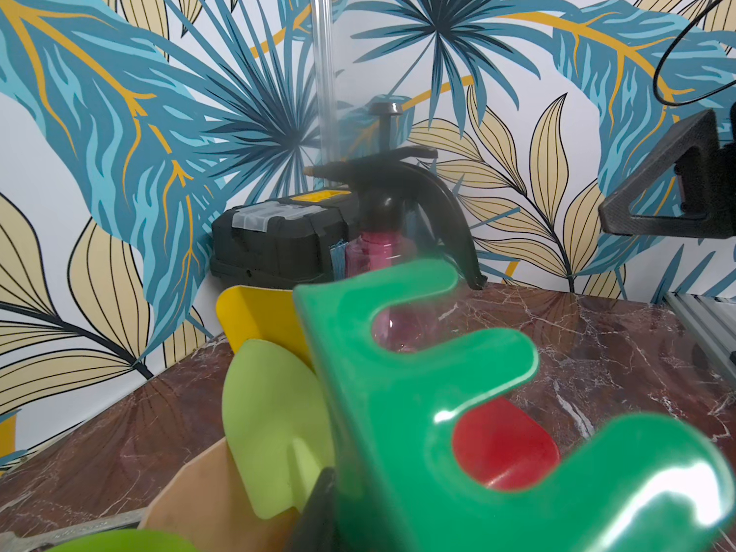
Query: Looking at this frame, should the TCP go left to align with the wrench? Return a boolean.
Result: true
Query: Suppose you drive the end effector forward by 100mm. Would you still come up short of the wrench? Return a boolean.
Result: false
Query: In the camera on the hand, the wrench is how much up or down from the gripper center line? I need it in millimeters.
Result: down: 197mm
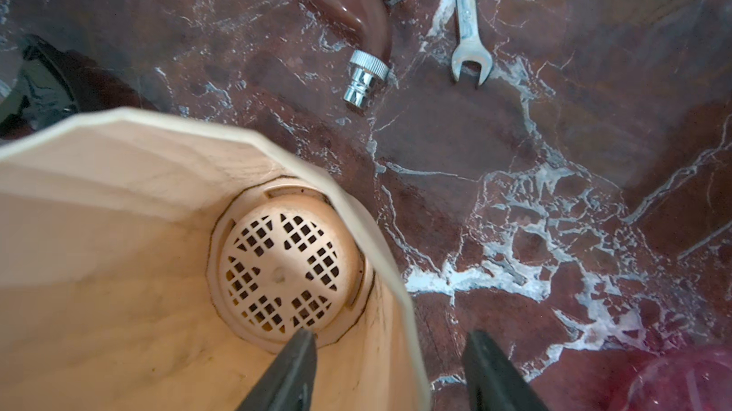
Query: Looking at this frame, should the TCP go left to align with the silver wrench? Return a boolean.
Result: false
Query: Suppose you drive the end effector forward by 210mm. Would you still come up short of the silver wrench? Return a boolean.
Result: false
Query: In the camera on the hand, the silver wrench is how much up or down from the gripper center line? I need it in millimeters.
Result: up: 67mm
